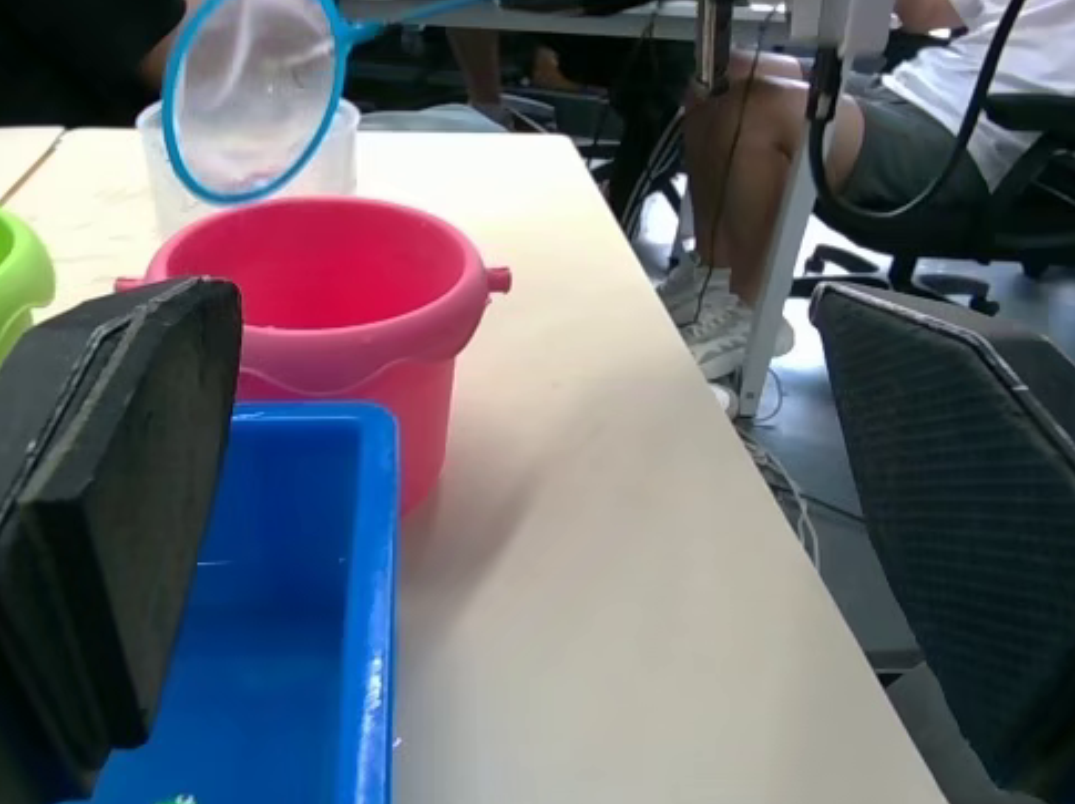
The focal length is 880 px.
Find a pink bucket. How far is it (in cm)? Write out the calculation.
Position in the image: (364, 293)
Edges: (207, 218), (450, 383)
Span in pixels = sqrt((450 - 207)**2 + (383 - 218)**2) = 294 px
True span ~ 10.3 cm
Depth = focal length * true span / span in pixels = 880 * 10.3 / 294 = 30.8 cm
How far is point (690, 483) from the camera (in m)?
0.340
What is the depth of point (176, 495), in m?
0.076
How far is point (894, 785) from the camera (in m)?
0.233
